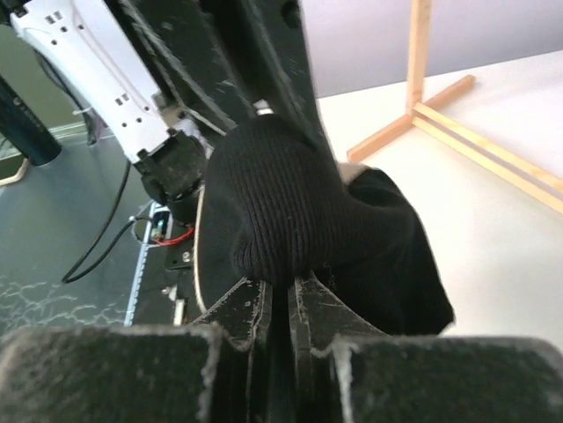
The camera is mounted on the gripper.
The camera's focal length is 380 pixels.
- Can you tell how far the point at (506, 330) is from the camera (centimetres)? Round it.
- About 39 centimetres.
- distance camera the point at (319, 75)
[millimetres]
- I'd say 770 millimetres.
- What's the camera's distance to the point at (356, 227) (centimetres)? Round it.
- 13 centimetres.
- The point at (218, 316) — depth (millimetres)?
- Close to 82 millimetres.
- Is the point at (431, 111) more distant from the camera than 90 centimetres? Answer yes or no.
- No.
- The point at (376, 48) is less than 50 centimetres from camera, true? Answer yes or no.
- No.
